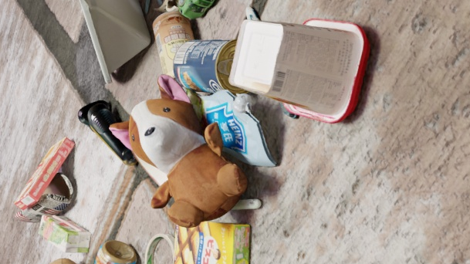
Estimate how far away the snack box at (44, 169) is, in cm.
139.2
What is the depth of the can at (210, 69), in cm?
97.8
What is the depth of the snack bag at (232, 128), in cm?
96.4
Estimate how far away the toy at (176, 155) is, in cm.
93.5
